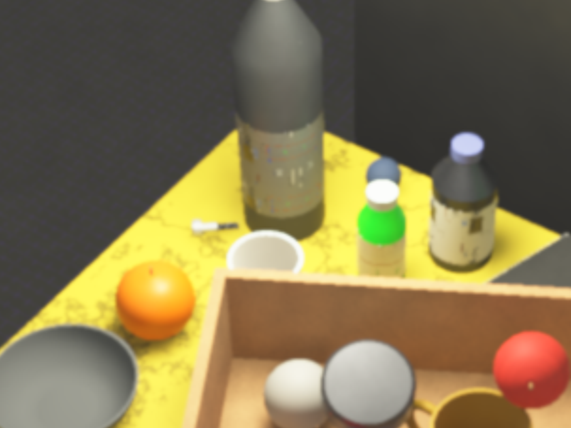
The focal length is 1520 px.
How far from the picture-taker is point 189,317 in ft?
4.90

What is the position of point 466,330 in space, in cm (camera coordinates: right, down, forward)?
(17.0, 11.0, 142.3)

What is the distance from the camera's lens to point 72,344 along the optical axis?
4.863 ft

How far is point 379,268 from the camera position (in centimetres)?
151.7

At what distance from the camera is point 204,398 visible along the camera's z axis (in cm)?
132.9

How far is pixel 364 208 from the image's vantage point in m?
1.49

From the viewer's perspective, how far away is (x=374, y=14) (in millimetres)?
1872

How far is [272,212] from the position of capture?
157.1 cm

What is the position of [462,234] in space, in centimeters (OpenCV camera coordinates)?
(17.8, 2.1, 152.2)

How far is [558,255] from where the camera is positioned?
5.136 feet
